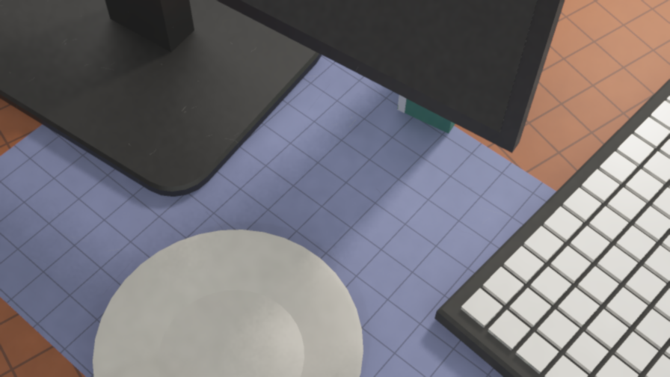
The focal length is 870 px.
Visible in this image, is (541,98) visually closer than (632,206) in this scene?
No

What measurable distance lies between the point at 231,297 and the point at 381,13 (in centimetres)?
18.4

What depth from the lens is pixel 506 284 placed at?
488mm

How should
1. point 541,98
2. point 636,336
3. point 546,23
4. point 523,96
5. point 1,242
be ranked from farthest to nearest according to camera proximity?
1. point 541,98
2. point 1,242
3. point 636,336
4. point 523,96
5. point 546,23

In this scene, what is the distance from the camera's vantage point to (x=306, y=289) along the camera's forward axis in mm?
491

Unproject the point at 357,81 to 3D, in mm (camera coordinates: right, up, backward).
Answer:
(15, 72, -591)

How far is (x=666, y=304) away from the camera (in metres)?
0.48

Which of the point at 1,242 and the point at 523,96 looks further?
the point at 1,242

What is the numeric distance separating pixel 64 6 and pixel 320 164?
0.22 metres

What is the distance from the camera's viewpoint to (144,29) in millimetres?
589

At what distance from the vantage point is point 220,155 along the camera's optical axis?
1.783 feet

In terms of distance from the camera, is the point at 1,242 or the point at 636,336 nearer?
the point at 636,336

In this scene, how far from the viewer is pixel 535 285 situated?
0.49m

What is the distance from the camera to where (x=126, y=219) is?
528mm

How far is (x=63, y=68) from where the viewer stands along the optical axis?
1.906ft

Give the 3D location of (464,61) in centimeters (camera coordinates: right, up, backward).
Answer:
(6.1, 6.0, -41.0)

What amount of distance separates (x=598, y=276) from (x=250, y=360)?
20.0cm

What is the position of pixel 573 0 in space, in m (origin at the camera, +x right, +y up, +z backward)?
(0.175, 0.138, -0.638)

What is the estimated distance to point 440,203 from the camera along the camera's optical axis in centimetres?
53.8

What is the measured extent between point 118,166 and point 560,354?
284 millimetres

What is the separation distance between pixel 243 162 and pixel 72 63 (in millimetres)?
138

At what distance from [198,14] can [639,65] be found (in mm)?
309

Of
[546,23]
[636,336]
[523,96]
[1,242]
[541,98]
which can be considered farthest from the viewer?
[541,98]
